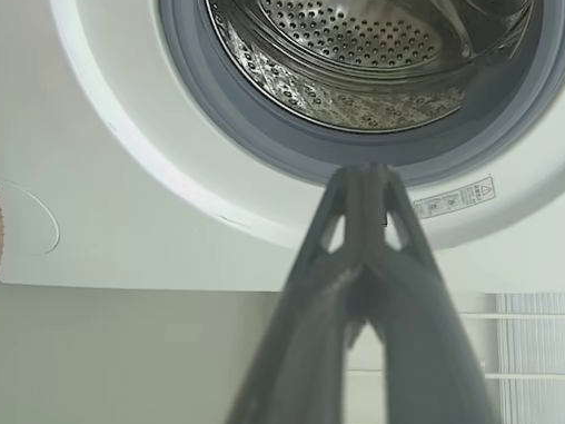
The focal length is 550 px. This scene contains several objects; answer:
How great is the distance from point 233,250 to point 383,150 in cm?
19.3

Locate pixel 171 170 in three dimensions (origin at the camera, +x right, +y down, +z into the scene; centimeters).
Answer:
(-10.7, -4.1, 55.8)

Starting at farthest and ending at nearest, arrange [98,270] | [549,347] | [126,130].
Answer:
[549,347] > [98,270] > [126,130]

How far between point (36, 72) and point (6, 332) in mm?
412

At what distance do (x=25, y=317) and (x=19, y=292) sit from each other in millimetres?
37

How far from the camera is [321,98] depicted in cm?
54.3

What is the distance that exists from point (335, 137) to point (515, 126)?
177 millimetres

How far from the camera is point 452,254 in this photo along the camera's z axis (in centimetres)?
54.7

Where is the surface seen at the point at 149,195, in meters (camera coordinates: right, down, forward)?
(-0.129, -0.018, 0.570)

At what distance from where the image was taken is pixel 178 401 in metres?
1.261

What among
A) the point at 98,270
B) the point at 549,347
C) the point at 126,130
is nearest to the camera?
the point at 126,130

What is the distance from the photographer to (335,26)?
0.828m

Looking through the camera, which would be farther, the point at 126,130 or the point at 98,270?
the point at 98,270

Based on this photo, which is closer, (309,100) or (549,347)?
(309,100)

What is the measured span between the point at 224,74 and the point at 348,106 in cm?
12.7

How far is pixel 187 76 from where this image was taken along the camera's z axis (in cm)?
49.1

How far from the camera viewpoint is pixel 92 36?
1.574 feet

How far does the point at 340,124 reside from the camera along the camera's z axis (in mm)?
548

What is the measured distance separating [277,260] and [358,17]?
425 mm

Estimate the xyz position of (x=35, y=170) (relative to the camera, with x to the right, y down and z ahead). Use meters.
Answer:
(-0.239, -0.042, 0.577)

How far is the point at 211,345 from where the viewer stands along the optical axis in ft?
4.702

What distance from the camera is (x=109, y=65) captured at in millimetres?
495
